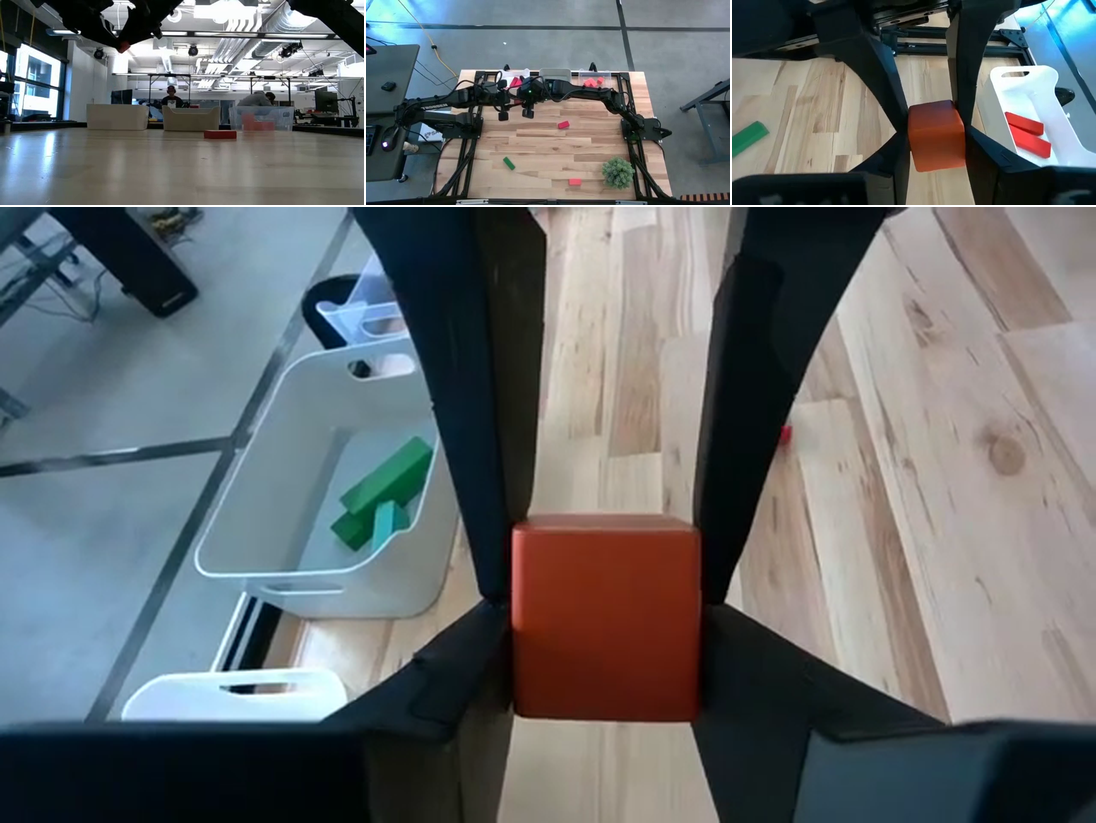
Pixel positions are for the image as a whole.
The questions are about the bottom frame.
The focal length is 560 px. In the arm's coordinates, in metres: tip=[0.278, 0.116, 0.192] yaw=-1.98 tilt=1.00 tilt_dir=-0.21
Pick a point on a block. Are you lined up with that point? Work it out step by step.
Block: at (603, 618)
Where the gripper would land if lowered vertically: (603, 615)
Offset right in the image ≈ 0.004 m
Offset up in the image ≈ -0.009 m
Image right, in the arm's axes = (cos(yaw), sin(yaw)) = (cos(-1.98), sin(-1.98)) = (-0.398, -0.917)
Image up, in the arm's axes = (-sin(yaw), cos(yaw)) = (0.917, -0.398)
Move = offset right * image right + offset up * image up = 0.004 * (-0.398, -0.917) + (-0.009) * (0.917, -0.398) = (-0.010, 0.000) m
New position = tip + move = (0.278, 0.116) + (-0.010, 0.000) = (0.268, 0.116) m
Length of the move = sqrt((-0.010)^2 + 0.000^2) = 0.010 m
Lined up (within 0.02 m)? 0.010 < 0.02, so yes
